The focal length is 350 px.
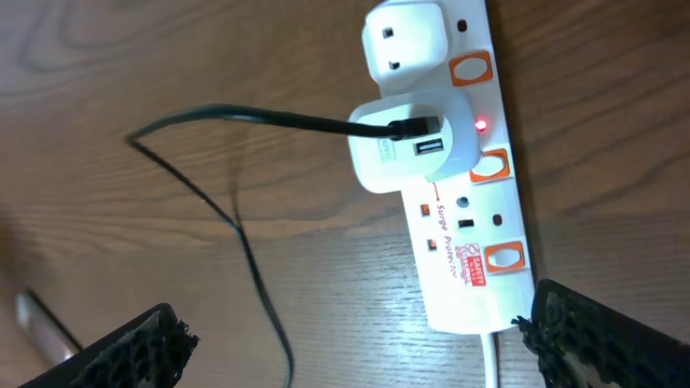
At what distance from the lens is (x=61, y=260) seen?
469 mm

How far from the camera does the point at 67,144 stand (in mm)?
410

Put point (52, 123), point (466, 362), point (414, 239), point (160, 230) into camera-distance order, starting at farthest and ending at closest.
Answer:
point (52, 123), point (160, 230), point (466, 362), point (414, 239)

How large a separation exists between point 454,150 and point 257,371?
298 millimetres

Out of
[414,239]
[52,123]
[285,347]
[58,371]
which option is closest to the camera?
[58,371]

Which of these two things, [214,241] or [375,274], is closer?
[375,274]

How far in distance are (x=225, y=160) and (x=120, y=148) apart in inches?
5.80

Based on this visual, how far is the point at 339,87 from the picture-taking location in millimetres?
250

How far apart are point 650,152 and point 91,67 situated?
1.563ft

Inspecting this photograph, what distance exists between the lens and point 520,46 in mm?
199

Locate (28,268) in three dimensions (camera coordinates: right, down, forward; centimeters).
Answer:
(-46.6, 11.4, 51.6)

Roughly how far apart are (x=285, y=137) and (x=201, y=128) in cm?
9.0

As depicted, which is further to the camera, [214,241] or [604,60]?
[214,241]

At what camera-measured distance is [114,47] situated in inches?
13.48

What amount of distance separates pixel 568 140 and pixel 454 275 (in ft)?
0.335

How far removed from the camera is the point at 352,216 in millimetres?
265

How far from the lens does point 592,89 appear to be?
0.621 ft

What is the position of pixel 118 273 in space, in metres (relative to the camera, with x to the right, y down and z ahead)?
(-0.269, 0.097, 0.417)

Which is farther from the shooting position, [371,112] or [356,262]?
[356,262]

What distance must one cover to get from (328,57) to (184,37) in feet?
0.467

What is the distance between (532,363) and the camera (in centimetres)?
22.9

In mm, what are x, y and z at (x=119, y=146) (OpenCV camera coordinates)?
(-237, -49, 369)

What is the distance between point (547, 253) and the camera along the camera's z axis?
0.214 m
